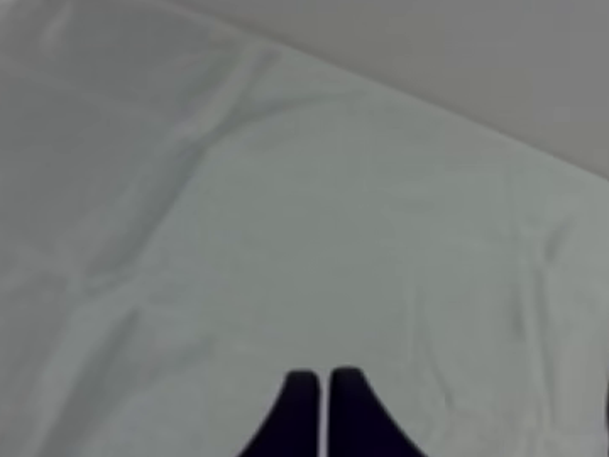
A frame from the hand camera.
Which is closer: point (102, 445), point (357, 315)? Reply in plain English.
Point (102, 445) is closest.
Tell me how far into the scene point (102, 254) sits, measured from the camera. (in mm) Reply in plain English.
That's 372 mm.
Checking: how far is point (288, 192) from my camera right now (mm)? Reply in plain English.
Depth: 462 mm.
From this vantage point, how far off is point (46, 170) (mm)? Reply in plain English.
411 mm.
